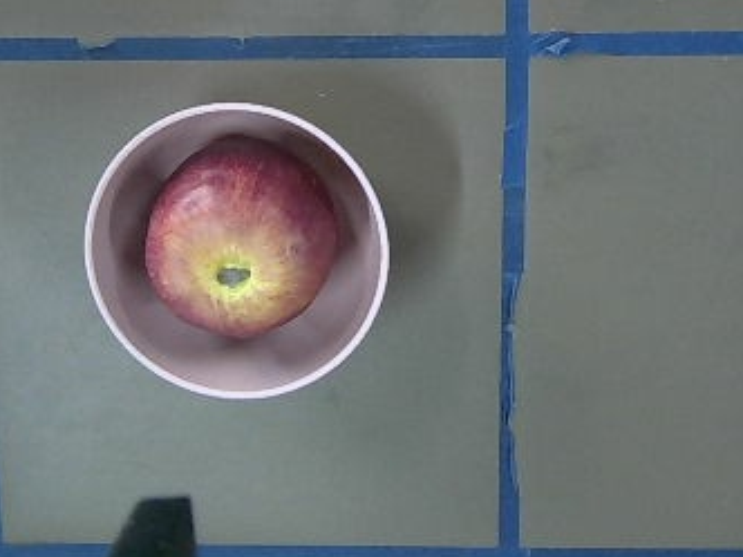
Forward gap along the tool axis between gripper tips and the apple?
Answer: 9 in
Please find the distance between the bowl at [211, 363] and the gripper's fingertips.
Answer: 11 in
Estimate the left/right move needed to align the gripper with the apple.
Answer: 3 in to the left
